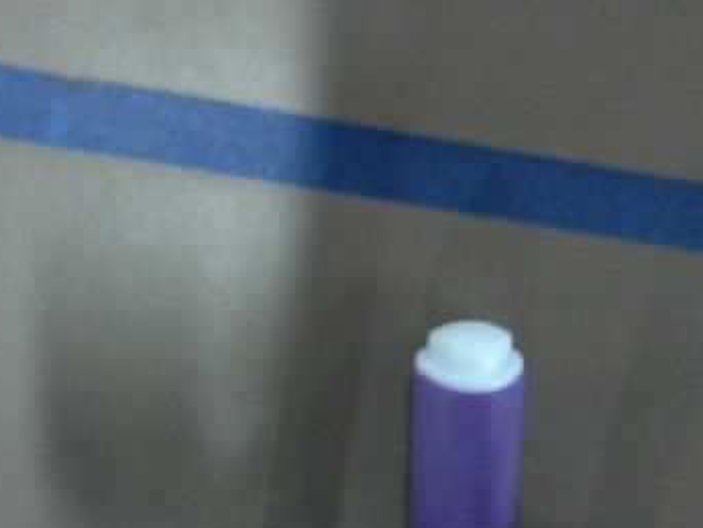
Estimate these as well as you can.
foreground pick, pixel column 695, row 500 vs pixel column 119, row 1 = pixel column 119, row 1
pixel column 447, row 420 distance from viewpoint = 13.5cm
distance from pixel column 565, row 274 to pixel column 70, row 355 = 7.3cm
pixel column 70, row 355 z-depth = 13.9cm
pixel column 565, row 274 depth value = 13.7cm
